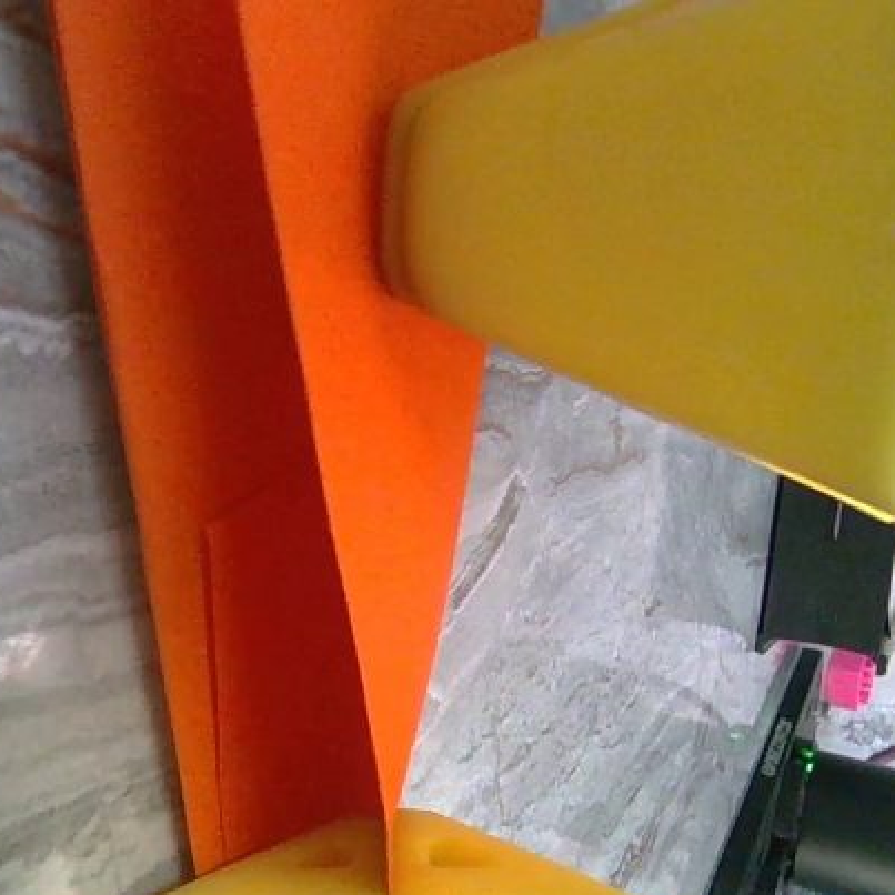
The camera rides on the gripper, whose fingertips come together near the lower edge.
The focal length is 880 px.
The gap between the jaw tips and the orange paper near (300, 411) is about 50 mm.
